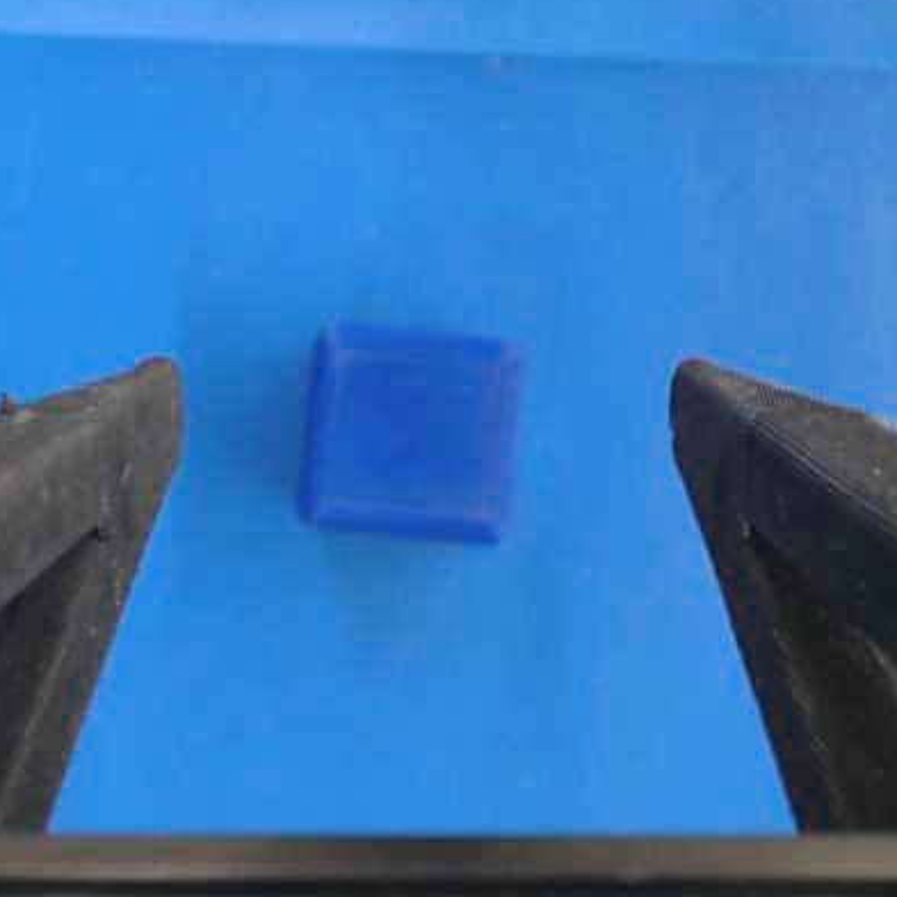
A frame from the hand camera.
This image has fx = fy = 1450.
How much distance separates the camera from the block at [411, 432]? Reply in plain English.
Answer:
The block at [411, 432] appears at a camera distance of 26.4 centimeters.
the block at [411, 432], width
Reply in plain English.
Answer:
A grasp on the block at [411, 432] requires a jaw opening of about 3.9 centimeters.
